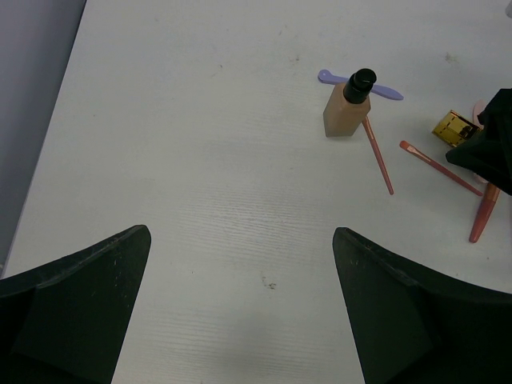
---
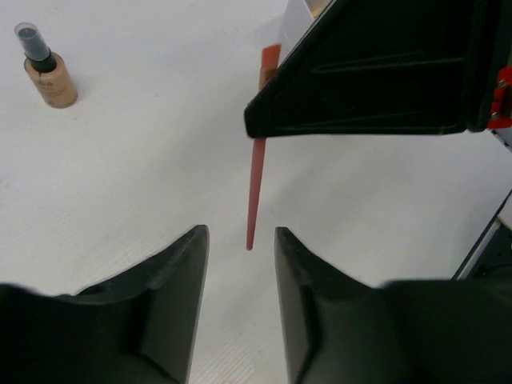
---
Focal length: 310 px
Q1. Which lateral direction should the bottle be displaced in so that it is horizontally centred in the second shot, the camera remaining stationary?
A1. Right.

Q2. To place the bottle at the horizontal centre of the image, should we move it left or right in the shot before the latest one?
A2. Left.

